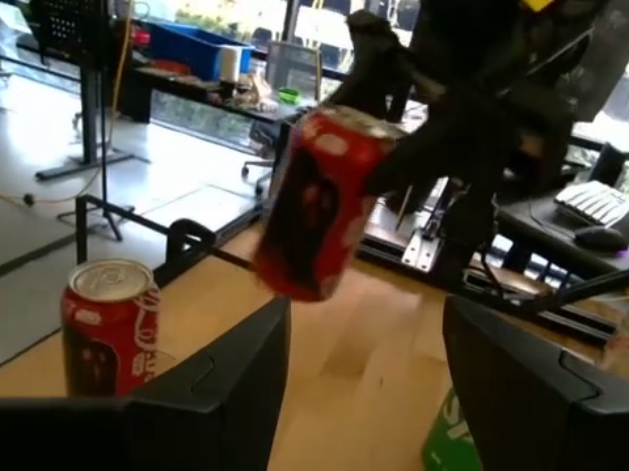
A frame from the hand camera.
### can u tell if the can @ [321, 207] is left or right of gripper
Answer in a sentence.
With respect to the fingers, the can @ [321, 207] is located on the left.

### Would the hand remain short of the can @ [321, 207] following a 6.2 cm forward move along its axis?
yep

